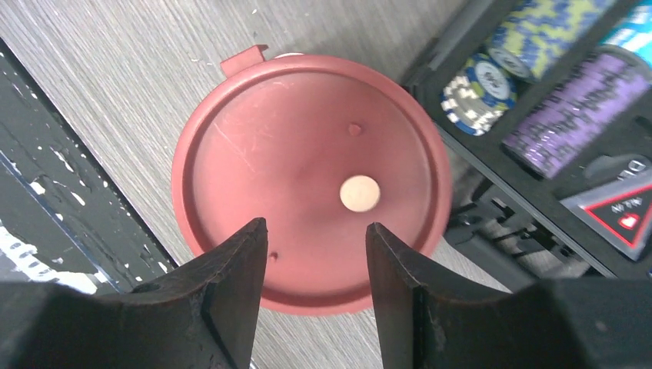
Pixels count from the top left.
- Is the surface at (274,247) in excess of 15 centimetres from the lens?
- Yep
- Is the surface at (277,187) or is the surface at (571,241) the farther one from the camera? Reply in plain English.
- Comparing how far the surface at (277,187) and the surface at (571,241) are from the camera, the farther is the surface at (571,241).
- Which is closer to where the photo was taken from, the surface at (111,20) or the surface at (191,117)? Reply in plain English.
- Between the surface at (111,20) and the surface at (191,117), the lens is nearest to the surface at (191,117).
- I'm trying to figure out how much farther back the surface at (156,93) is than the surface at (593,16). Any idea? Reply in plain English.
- The extra depth of the surface at (156,93) over the surface at (593,16) is 7.9 centimetres.
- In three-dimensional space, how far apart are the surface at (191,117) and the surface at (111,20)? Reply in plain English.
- The 3D distance between the surface at (191,117) and the surface at (111,20) comes to 14.4 centimetres.
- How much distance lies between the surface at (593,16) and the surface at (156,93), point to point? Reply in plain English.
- The segment joining the surface at (593,16) and the surface at (156,93) has a length of 28.1 centimetres.
